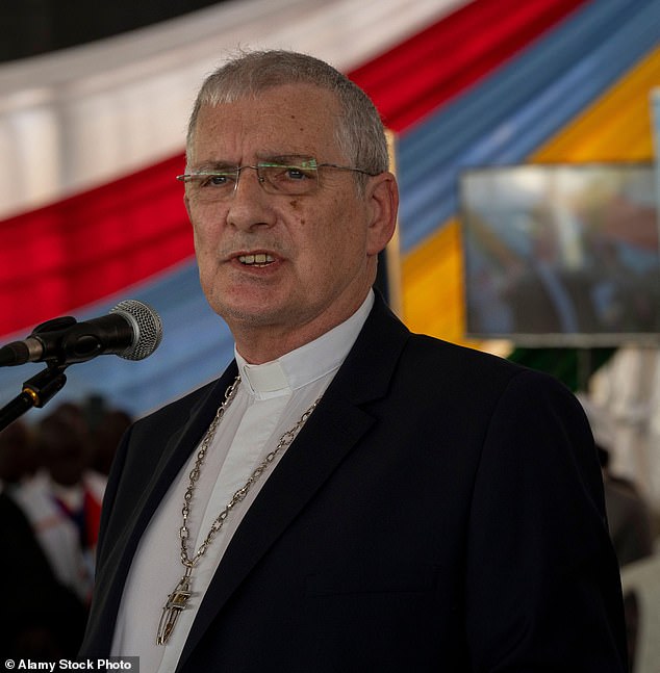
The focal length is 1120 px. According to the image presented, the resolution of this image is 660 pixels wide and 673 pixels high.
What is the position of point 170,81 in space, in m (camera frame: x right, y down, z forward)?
(-0.69, -1.10, 4.79)

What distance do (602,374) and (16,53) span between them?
283 cm

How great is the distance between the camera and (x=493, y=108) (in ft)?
15.4

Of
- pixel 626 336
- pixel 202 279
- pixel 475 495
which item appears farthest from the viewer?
pixel 626 336

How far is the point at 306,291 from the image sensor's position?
62.8 inches

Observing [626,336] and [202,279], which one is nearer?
[202,279]

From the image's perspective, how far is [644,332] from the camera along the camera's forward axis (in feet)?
14.4

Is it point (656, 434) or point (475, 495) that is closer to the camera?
point (475, 495)

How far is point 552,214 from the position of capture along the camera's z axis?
14.9 ft

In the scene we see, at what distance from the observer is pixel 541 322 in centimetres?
448

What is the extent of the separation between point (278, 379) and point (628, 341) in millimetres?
2964

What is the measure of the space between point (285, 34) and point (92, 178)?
3.40 ft

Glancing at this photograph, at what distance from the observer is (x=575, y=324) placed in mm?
4438

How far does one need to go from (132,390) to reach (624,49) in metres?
2.50

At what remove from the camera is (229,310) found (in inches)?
63.2

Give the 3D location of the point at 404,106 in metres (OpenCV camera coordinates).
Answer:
(0.32, -0.99, 4.79)

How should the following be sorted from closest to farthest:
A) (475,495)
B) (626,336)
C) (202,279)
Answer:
(475,495) < (202,279) < (626,336)

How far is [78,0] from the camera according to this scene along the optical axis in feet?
15.7

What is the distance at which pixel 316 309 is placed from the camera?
5.34 ft

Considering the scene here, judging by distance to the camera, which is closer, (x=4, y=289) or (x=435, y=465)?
(x=435, y=465)

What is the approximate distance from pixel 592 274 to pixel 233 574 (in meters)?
3.33

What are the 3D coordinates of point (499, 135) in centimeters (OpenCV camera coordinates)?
(71, -85, 471)

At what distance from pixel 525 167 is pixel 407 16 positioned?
87 centimetres
